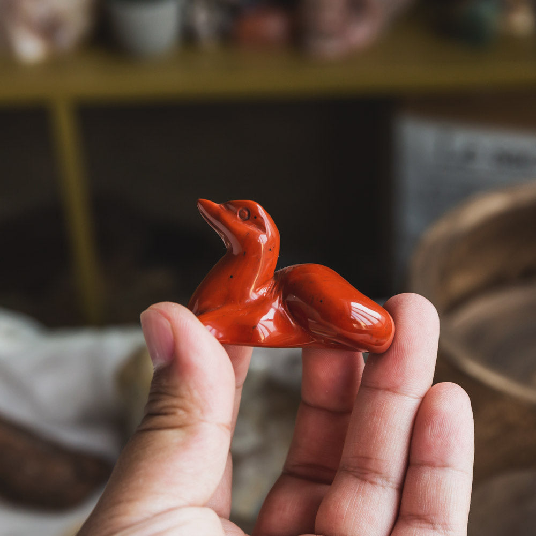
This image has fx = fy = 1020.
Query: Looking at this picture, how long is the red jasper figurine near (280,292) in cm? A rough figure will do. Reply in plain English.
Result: It's about 6 cm long.
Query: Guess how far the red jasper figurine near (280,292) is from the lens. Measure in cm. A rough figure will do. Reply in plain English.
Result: The camera is 25 cm from the red jasper figurine near (280,292).
